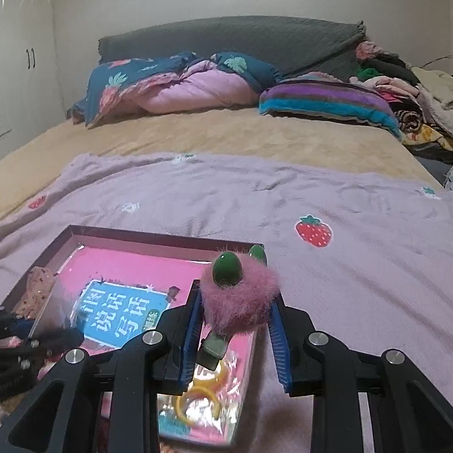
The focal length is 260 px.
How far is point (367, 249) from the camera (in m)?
0.334
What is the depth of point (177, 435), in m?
0.161
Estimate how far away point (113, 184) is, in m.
0.509
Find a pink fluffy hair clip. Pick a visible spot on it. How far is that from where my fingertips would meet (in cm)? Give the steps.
Where the fingertips would meet: at (237, 296), depth ≈ 12.9 cm
Pink fluffy hair clip: at (238, 287), depth ≈ 9.9 cm
Ahead = object depth − fingertip depth = 9.9 − 12.9 = -3.0 cm
Right of the fingertips ≈ 0.0 cm
Down from the fingertips ≈ -1.2 cm
Straight-line distance = √(ahead² + right² + down²) = √((-3.0)² + 0.0² + (-1.2)²) = 3.2 cm
